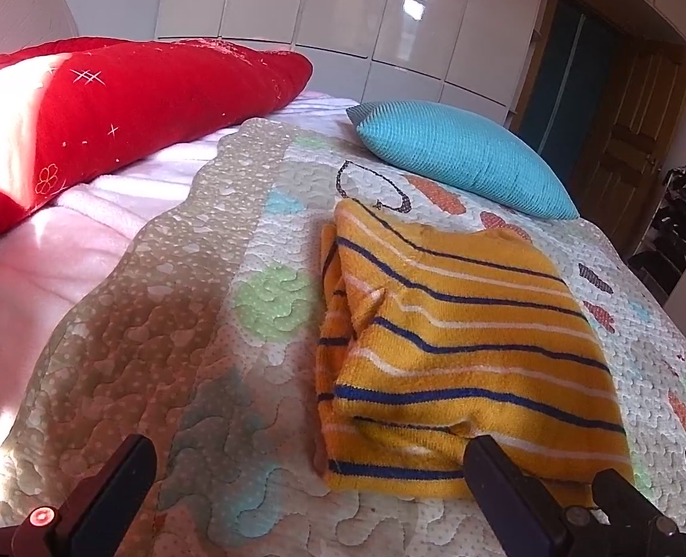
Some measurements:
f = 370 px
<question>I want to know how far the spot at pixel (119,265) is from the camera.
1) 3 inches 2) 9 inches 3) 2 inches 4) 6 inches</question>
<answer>2</answer>
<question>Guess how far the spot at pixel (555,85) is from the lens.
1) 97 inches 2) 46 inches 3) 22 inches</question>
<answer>1</answer>
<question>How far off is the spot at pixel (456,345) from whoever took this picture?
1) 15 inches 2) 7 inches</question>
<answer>2</answer>
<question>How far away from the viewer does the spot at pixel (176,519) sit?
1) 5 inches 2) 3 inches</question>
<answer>1</answer>
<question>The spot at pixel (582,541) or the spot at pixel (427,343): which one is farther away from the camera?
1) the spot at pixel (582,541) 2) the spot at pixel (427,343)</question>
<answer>2</answer>
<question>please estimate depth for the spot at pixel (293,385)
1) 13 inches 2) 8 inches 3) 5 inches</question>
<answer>2</answer>
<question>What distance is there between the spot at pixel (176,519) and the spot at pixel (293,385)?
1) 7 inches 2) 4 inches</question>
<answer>2</answer>
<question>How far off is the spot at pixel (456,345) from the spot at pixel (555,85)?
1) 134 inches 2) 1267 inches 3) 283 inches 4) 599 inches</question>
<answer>1</answer>
